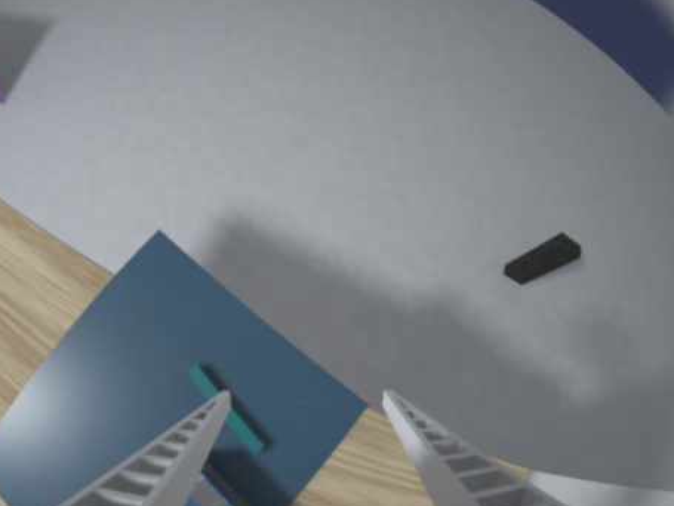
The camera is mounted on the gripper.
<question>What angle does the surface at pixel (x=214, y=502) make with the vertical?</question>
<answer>46°</answer>
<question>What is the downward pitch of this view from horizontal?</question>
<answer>66°</answer>
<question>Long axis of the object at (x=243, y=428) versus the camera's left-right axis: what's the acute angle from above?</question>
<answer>48°</answer>
